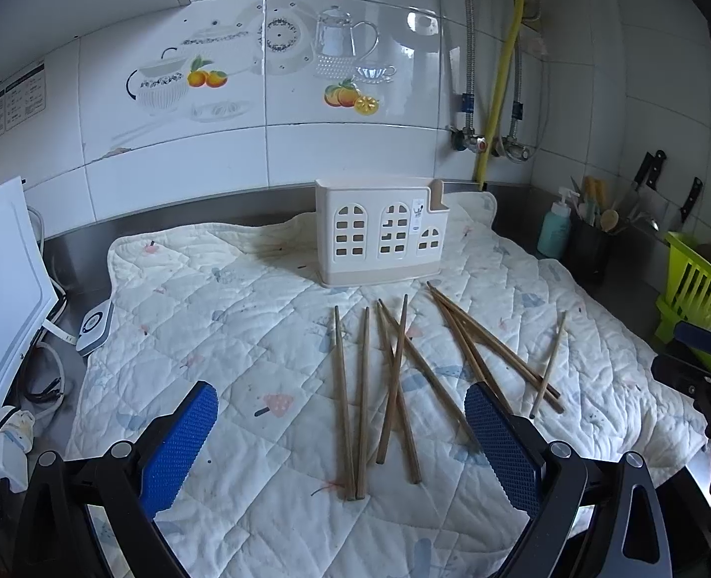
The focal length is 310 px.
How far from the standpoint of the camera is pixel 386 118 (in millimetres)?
501

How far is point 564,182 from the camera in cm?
58.9

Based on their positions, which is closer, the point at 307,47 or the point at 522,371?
the point at 522,371

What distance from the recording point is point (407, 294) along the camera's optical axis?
42.5cm

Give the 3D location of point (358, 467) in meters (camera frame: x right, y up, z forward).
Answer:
(0.004, -0.138, 0.209)

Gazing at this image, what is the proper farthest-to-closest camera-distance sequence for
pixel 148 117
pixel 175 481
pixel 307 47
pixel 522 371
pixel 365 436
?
pixel 307 47 > pixel 148 117 > pixel 522 371 > pixel 365 436 > pixel 175 481

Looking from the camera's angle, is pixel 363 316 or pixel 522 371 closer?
pixel 522 371

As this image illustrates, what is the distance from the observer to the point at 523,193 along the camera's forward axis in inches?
26.49

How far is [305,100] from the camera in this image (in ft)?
1.43

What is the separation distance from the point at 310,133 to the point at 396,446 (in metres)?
0.48

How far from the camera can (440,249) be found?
465 millimetres

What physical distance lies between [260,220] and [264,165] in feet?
0.31

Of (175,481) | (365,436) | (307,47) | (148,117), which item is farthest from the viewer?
(307,47)

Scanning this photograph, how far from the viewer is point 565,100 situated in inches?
19.69

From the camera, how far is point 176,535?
0.14 m

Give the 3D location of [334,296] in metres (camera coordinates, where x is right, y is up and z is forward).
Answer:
(-0.028, -0.010, 0.412)

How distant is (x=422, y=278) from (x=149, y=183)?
0.48 m

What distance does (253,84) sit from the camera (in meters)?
0.39

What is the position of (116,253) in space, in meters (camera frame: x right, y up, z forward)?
(-0.401, 0.063, 0.400)

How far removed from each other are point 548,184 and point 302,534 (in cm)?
83.7

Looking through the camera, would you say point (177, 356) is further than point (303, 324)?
No

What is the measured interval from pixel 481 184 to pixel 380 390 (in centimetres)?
54.1

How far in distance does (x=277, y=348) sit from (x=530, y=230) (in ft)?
2.30
